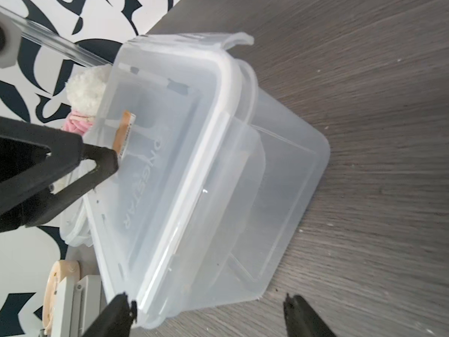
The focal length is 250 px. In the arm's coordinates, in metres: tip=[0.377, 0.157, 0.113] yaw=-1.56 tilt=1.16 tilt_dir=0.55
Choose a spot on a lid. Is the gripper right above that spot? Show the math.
Lid: at (181, 87)
Going straight down, the gripper lands at: (342, 302)
Error right in the image ≈ -0.013 m
Error up in the image ≈ 0.098 m
Image right, in the arm's axes = (cos(yaw), sin(yaw)) = (cos(-1.56), sin(-1.56)) = (0.011, -1.000)
Image up, in the arm's axes = (-sin(yaw), cos(yaw)) = (1.000, 0.011)
Move = error right × image right + error up × image up = -0.013 × (0.011, -1.000) + 0.098 × (1.000, 0.011) = (0.098, 0.014) m
New position = tip + move = (0.377, 0.157) + (0.098, 0.014) = (0.475, 0.171) m
Length of the move = √(0.098² + 0.014²) = 0.099 m
Lined up (within 0.02 m)? 0.099 ≥ 0.02, so no
